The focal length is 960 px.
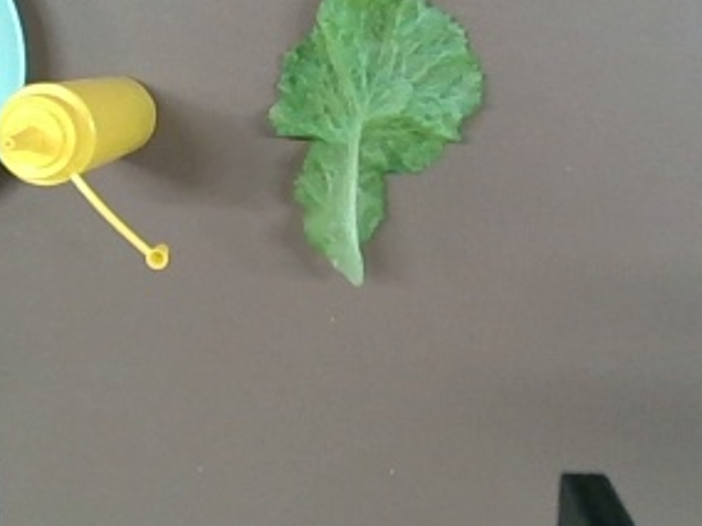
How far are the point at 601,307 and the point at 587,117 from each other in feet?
0.39

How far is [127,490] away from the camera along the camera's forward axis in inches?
24.70

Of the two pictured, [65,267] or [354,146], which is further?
[65,267]

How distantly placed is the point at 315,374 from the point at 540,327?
0.14 meters

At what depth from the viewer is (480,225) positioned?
0.58 metres

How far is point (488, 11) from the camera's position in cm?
55.4

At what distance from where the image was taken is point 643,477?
0.62 meters

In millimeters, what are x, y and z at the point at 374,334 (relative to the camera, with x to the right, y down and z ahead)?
(14, 43, 601)

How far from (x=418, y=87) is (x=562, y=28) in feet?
0.31

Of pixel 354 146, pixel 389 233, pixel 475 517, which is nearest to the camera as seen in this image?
pixel 354 146

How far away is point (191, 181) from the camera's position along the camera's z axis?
22.85 inches

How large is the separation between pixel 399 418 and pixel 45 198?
25.7 centimetres

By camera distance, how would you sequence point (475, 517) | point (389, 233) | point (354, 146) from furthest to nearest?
1. point (475, 517)
2. point (389, 233)
3. point (354, 146)

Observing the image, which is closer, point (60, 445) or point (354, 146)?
point (354, 146)

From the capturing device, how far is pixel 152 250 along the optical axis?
454mm

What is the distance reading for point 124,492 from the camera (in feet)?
2.06

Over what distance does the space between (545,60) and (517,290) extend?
5.55 inches

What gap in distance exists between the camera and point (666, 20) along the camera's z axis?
1.816ft

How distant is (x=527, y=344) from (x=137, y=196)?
10.10 inches

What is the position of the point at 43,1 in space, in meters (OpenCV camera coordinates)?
(-0.184, -0.156, 0.556)

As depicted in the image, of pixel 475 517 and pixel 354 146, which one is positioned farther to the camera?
pixel 475 517

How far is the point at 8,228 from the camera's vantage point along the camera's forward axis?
58.9 centimetres

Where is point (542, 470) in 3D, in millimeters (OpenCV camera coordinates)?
(120, 129, 619)
